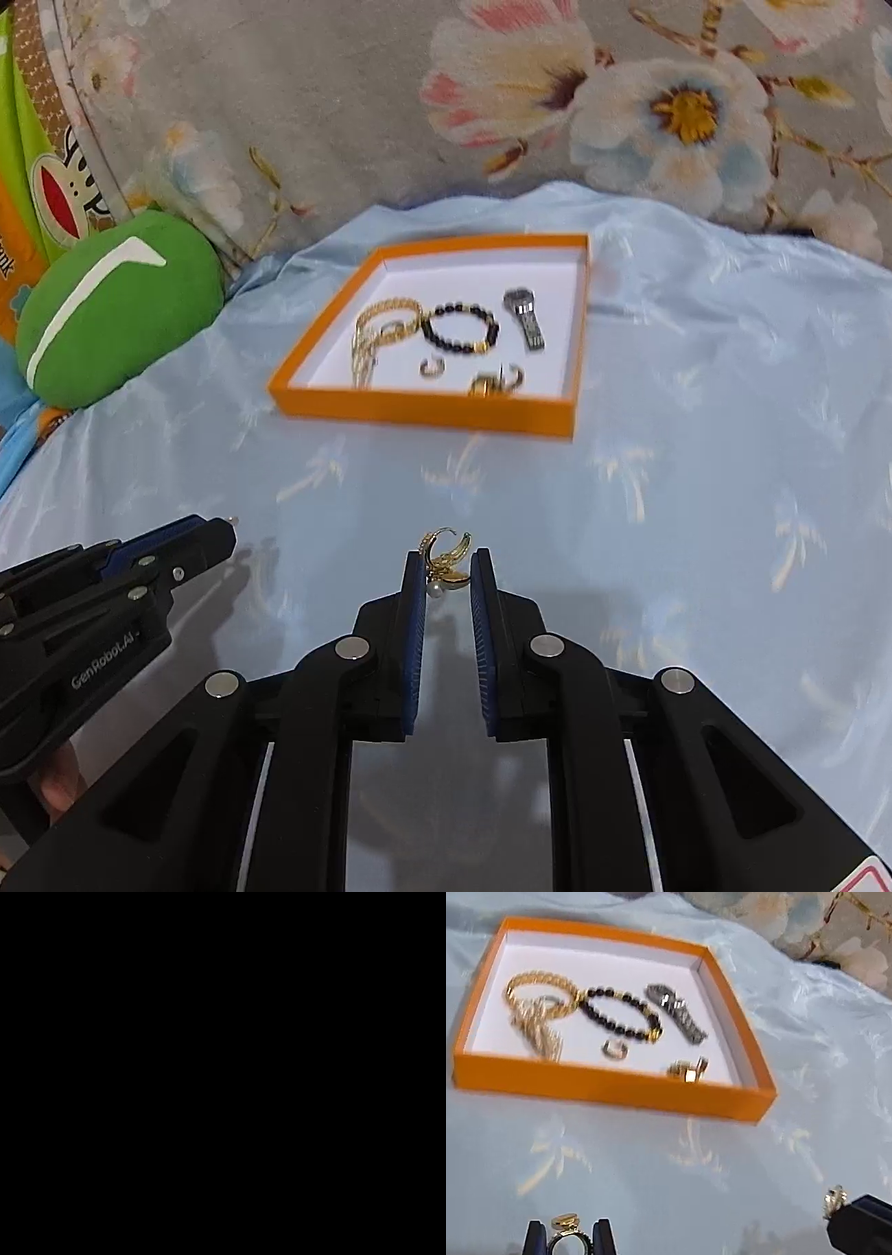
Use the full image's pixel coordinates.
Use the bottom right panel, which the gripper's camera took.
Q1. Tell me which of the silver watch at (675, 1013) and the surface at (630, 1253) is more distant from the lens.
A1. the silver watch at (675, 1013)

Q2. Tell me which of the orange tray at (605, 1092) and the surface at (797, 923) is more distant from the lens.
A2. the surface at (797, 923)

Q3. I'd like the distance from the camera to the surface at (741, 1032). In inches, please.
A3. around 12.5 inches

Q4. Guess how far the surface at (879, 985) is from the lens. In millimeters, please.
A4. around 598 millimeters

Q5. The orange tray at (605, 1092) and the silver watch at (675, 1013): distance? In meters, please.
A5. around 0.127 meters

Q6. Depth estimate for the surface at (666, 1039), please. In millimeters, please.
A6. around 312 millimeters

